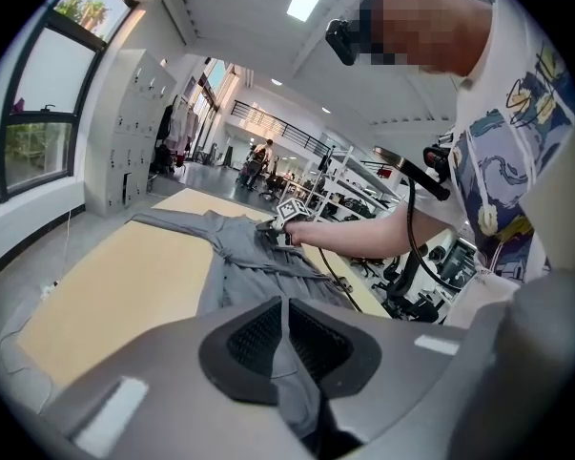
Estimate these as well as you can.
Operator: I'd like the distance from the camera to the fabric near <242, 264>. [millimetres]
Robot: Its depth is about 400 mm.
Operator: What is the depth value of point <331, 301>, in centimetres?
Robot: 43.3 cm.
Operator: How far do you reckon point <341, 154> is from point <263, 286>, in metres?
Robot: Looks like 2.675 m.
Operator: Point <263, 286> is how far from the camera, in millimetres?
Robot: 359 mm from the camera.
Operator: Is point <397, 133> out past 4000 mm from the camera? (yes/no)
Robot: no
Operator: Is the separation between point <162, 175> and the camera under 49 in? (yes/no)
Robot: no
